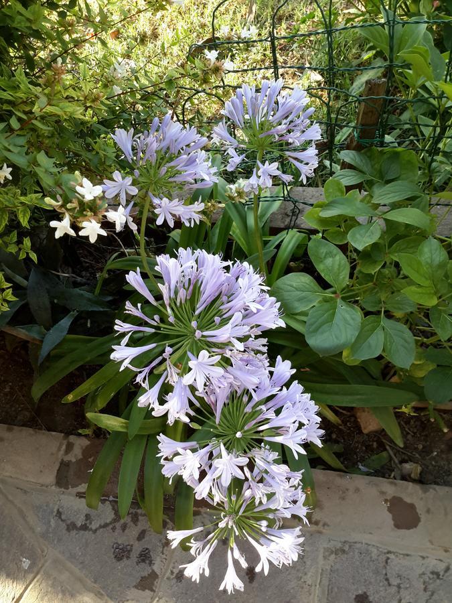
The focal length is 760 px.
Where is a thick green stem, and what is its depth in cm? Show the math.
Location: (258, 228)
Edge pixels: (259, 151), (263, 274)
Apparent size = √((263 - 259)² + (274 - 151)²) = 123 px
Actual size ≈ 17.9 cm
Depth = focal length × actual size / apparent size = 760 × 17.9 / 123 = 110.6 cm
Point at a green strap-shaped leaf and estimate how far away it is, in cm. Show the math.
Location: (104, 465)
Edge pixels: (90, 508), (128, 407)
Apparent size = √((128 - 90)² + (508 - 407)²) = 108 px
Actual size ≈ 16.2 cm
Depth = focal length × actual size / apparent size = 760 × 16.2 / 108 = 114.0 cm
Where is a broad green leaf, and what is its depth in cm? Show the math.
Location: (359, 394)
Edge pixels: (305, 389), (418, 398)
Apparent size = √((418 - 305)² + (398 - 389)²) = 113 px
Actual size ≈ 16.7 cm
Depth = focal length × actual size / apparent size = 760 × 16.7 / 113 = 112.3 cm
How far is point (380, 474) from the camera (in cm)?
124.6
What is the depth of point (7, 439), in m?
1.28
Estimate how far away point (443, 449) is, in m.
1.25
